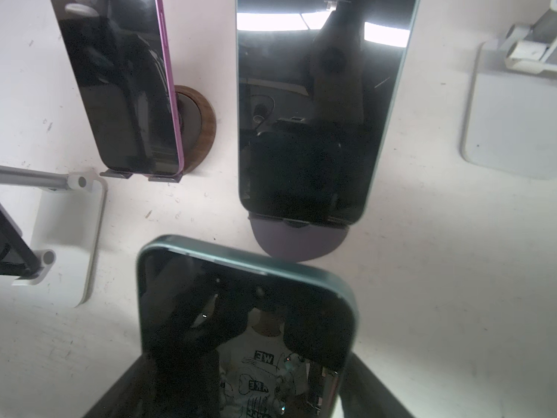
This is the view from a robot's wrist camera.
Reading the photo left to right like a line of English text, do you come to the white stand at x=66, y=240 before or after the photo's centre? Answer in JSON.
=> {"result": "before"}
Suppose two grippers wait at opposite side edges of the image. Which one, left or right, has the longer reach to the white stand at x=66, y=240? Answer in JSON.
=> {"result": "right"}
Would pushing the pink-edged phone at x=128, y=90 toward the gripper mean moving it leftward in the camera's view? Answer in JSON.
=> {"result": "no"}
